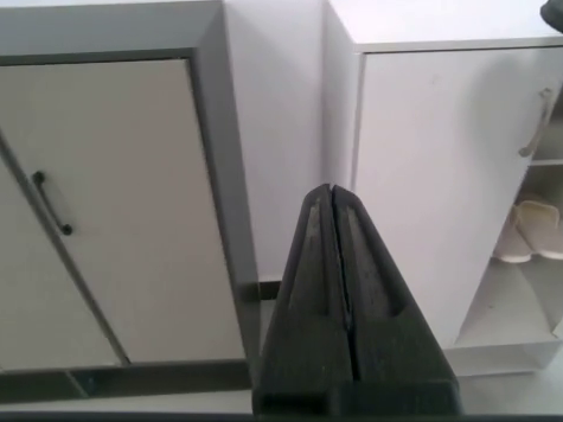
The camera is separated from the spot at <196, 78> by 0.439m.
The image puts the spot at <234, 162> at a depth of 0.670m.
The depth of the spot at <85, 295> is 0.651m.
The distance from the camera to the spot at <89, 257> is 0.600m.
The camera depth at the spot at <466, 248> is 0.598m.
